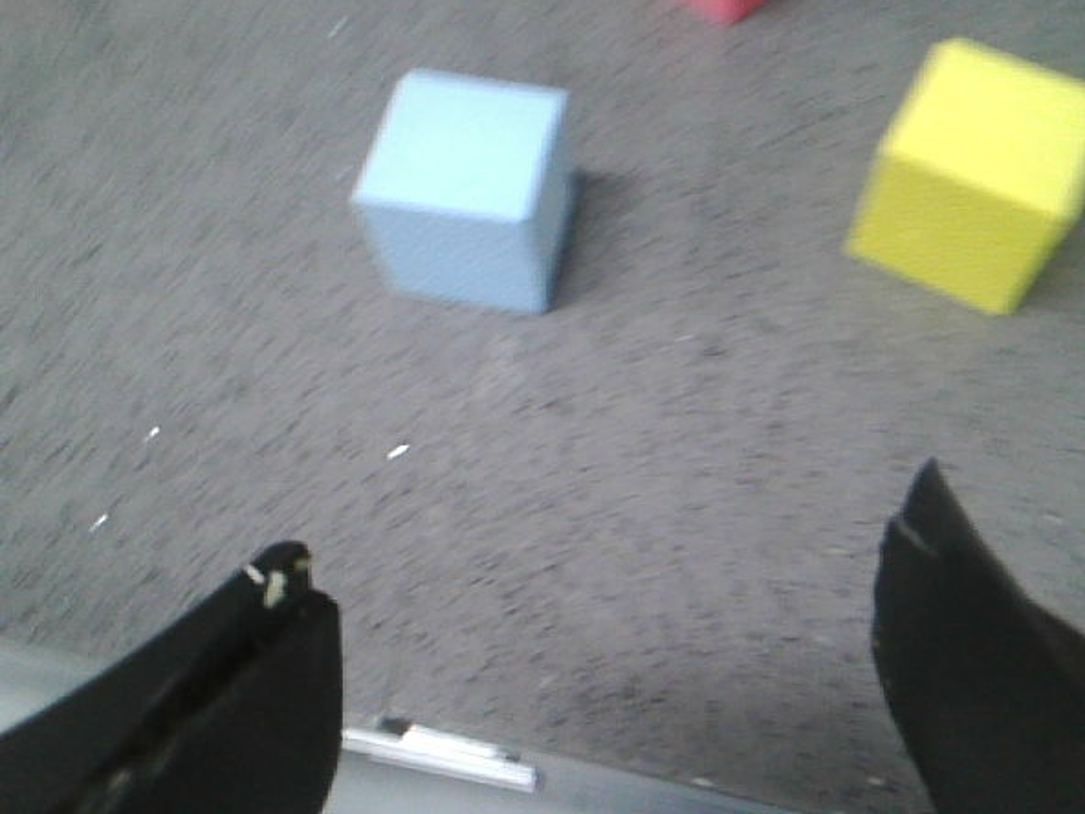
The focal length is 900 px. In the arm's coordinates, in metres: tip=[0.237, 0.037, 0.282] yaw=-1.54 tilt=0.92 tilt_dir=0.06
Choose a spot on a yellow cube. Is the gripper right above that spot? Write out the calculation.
Yellow cube: at (992, 149)
Going straight down, the gripper lands at: (632, 780)
Offset right in the image ≈ 0.128 m
Offset up in the image ≈ 0.178 m
Image right, in the arm's axes = (cos(yaw), sin(yaw)) = (cos(-1.54), sin(-1.54)) = (0.031, -1.000)
Image up, in the arm's axes = (-sin(yaw), cos(yaw)) = (1.000, 0.031)
Move = offset right × image right + offset up × image up = 0.128 × (0.031, -1.000) + 0.178 × (1.000, 0.031) = (0.182, -0.122) m
Target = tip + move = (0.237, 0.037) + (0.182, -0.122) = (0.419, -0.085) m
Distance to move = √(0.182² + (-0.122)²) = 0.219 m
Lined up (within 0.02 m)? 0.219 ≥ 0.02, so no
